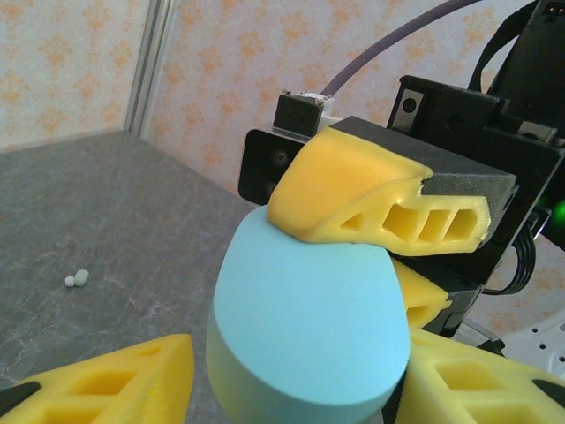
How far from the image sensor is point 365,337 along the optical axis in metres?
0.064

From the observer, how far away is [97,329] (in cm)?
37.8

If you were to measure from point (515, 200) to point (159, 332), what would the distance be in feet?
1.290

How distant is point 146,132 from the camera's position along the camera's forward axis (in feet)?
2.699

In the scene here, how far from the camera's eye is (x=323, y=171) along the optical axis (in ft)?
0.283

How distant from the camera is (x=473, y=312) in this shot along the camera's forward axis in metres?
0.704

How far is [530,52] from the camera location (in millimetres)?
163

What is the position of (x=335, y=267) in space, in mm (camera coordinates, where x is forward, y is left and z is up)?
(77, -13, -12)

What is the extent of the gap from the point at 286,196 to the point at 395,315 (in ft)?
0.118

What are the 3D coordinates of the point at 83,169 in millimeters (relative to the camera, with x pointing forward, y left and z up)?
(603, 341, 76)

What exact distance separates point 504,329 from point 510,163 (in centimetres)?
73.9

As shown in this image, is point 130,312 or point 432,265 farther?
point 130,312

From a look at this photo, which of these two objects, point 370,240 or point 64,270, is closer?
point 370,240

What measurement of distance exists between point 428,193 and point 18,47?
645 mm

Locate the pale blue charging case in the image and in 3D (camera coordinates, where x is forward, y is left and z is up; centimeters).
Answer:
[305,327], at (6.3, -0.5, -2.1)

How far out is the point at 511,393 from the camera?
6.0 cm

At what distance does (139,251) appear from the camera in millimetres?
499

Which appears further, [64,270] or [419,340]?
[64,270]
